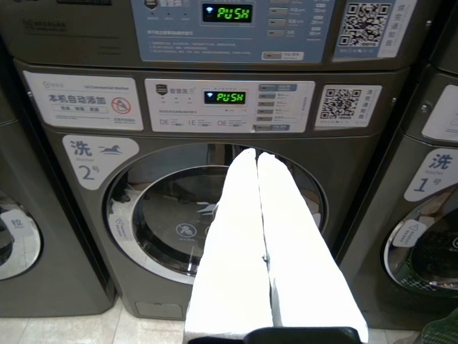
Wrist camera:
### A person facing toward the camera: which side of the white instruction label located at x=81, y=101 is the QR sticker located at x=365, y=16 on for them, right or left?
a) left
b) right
a)

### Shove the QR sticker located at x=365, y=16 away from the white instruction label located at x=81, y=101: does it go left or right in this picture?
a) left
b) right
b)

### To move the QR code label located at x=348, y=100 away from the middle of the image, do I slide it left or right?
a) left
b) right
b)

